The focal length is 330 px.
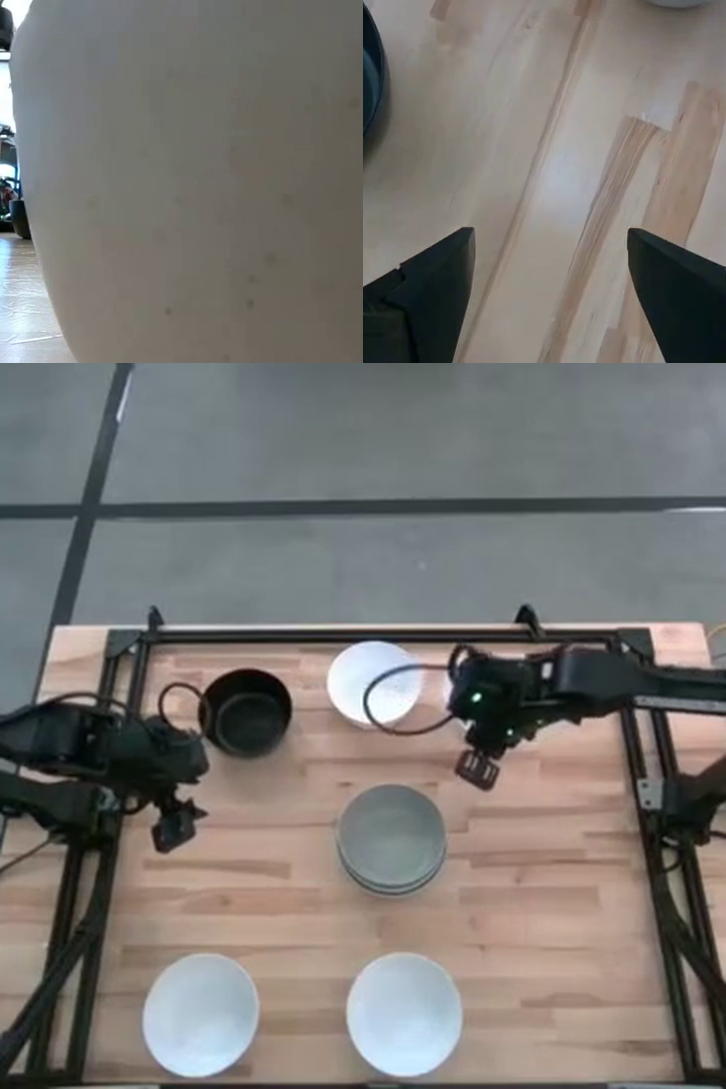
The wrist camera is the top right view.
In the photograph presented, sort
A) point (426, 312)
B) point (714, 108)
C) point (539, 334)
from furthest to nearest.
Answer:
point (714, 108) > point (539, 334) > point (426, 312)

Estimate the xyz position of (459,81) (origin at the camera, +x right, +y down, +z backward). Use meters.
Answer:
(-0.077, -0.090, -0.290)

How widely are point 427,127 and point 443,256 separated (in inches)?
8.84

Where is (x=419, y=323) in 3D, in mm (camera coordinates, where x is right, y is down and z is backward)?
(-24, 27, -61)

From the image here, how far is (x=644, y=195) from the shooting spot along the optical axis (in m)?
0.304

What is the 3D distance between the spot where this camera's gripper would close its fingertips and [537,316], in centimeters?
18.9

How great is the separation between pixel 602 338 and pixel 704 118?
22.6 cm

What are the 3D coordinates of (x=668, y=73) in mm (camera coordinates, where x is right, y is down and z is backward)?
(119, -104, -326)

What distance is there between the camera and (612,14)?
326 millimetres

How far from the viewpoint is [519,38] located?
1.004 ft

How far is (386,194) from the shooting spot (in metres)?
0.266

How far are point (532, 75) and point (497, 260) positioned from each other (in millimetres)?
169

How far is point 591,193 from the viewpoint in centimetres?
29.6

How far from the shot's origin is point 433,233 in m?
0.268

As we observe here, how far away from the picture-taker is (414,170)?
0.273 m

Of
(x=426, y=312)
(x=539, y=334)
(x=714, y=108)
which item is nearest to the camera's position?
(x=426, y=312)

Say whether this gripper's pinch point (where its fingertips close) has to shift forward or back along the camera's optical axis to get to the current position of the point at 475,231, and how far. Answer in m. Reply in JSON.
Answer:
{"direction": "forward", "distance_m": 0.165}

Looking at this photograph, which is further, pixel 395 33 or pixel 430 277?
pixel 395 33

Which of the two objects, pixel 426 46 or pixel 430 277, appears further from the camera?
pixel 426 46

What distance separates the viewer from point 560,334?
274 mm

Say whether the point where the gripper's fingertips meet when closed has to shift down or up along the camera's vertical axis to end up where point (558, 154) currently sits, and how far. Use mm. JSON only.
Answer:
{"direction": "up", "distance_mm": 44}

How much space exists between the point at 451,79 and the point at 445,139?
0.056 meters

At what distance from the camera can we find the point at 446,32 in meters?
0.294

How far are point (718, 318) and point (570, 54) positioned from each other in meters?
0.287

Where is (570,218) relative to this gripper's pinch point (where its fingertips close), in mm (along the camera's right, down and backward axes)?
(20, 12, -180)

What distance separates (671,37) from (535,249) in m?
0.246
